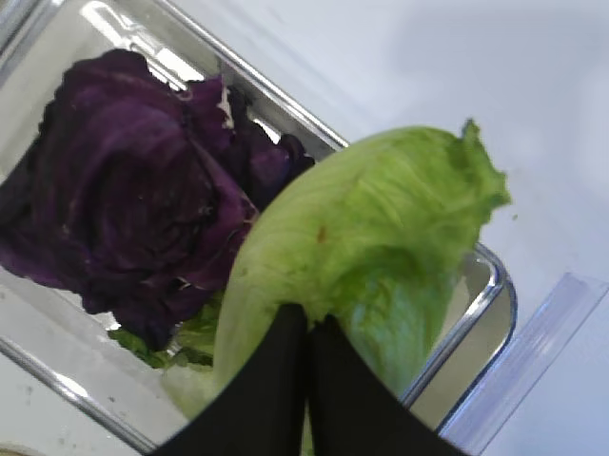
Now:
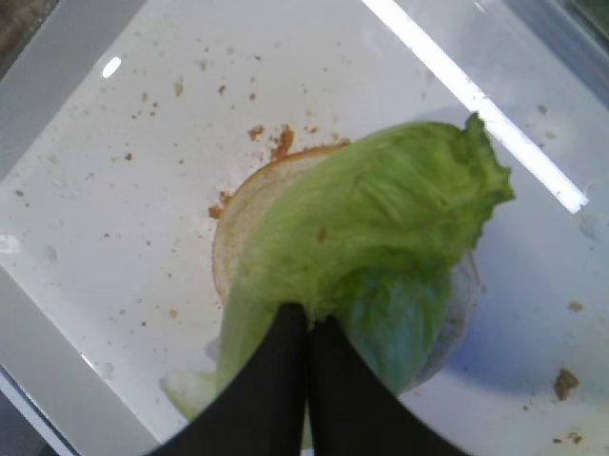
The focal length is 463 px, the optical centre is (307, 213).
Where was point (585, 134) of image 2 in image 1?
[142, 414]
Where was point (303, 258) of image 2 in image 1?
moved
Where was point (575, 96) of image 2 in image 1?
[129, 390]
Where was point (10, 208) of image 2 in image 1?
out of view
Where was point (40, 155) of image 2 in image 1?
out of view
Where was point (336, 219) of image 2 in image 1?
moved
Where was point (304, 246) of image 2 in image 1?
moved
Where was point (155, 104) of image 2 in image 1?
out of view
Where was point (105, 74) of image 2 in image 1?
out of view
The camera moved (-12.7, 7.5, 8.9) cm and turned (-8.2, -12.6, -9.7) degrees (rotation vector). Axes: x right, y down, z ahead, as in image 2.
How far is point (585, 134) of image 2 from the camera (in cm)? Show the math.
Match in image 1: (142, 414)
Lens distortion: small
Corrected for the turn = (142, 414) rotated by (8.2, 12.6, 9.7) degrees = (232, 312)
Parallax in x = 232 - 585 = -353 px
Pixels from centre = 232 - 307 = -75 px
Depth = (focal length * move right - pixels from centre * move ahead) / parallax = (463 * (-12.7) - (-75) * 8.9) / (-353) = (-5880.1 - (-667.5)) / (-353) = -5212.6 / (-353) = 14.8 cm
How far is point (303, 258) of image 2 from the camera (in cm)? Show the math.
Match in image 1: it moved, so can't triangulate
Depth: about 11.6 cm
